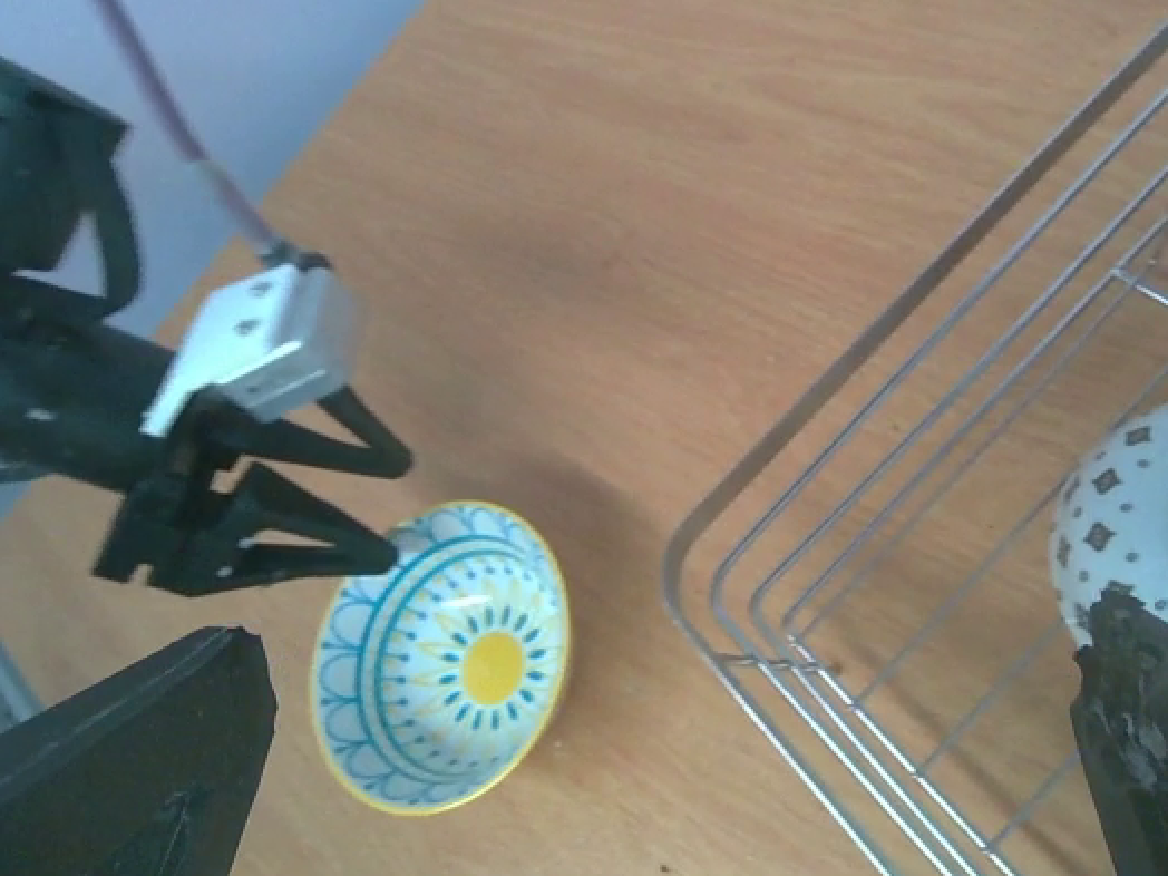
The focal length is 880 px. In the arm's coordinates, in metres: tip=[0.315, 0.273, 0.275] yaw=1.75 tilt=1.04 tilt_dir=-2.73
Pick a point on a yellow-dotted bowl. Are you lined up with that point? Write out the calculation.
Yellow-dotted bowl: at (442, 651)
Where the gripper would land if lowered straight down: (945, 822)
Gap right in the picture ≈ -0.210 m
Gap up in the picture ≈ 0.074 m
Picture right, in the arm's axes = (cos(yaw), sin(yaw)) = (cos(1.75), sin(1.75)) = (-0.178, 0.984)
Picture up, in the arm's axes = (-sin(yaw), cos(yaw)) = (-0.984, -0.178)
Move = gap right · picture right + gap up · picture up = -0.210 · (-0.178, 0.984) + 0.074 · (-0.984, -0.178) = (-0.035, -0.220) m
Goal = tip + move = (0.315, 0.273) + (-0.035, -0.220) = (0.280, 0.053) m
Distance to move = √((-0.035)² + (-0.220)²) = 0.223 m
Lined up (within 0.02 m)? 0.223 ≥ 0.02, so no
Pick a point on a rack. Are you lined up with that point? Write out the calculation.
Rack: at (839, 576)
Where the gripper would land if lowered straight down: (945, 822)
Gap right in the picture ≈ -0.030 m
Gap up in the picture ≈ 0.093 m
Picture right, in the arm's axes = (cos(yaw), sin(yaw)) = (cos(1.75), sin(1.75)) = (-0.178, 0.984)
Picture up, in the arm's axes = (-sin(yaw), cos(yaw)) = (-0.984, -0.178)
Move = gap right · picture right + gap up · picture up = -0.030 · (-0.178, 0.984) + 0.093 · (-0.984, -0.178) = (-0.086, -0.046) m
Goal = tip + move = (0.315, 0.273) + (-0.086, -0.046) = (0.229, 0.227) m
Distance to move = √((-0.086)² + (-0.046)²) = 0.098 m
Lined up (within 0.02 m)? 0.098 ≥ 0.02, so no
